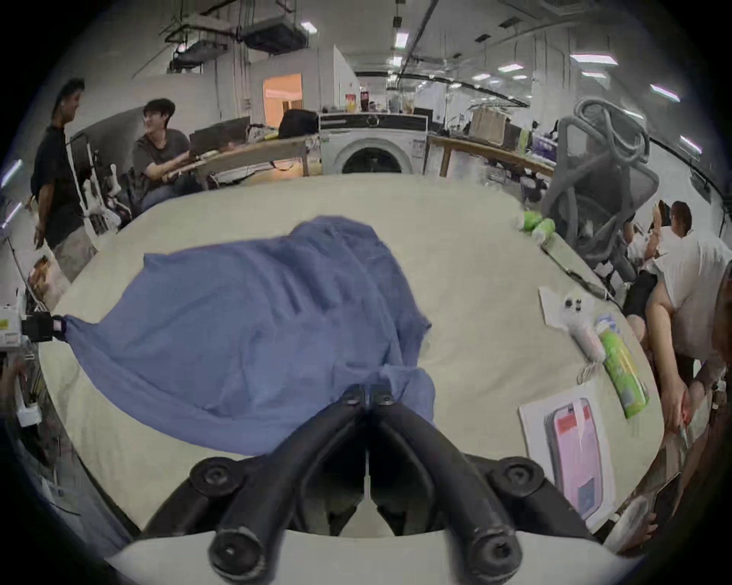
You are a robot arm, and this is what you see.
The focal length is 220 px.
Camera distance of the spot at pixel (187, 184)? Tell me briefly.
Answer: 1.011 meters from the camera.
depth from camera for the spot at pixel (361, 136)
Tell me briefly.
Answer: Close to 0.964 meters.
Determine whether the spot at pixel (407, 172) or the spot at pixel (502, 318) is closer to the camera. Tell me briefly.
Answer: Going with the spot at pixel (502, 318).
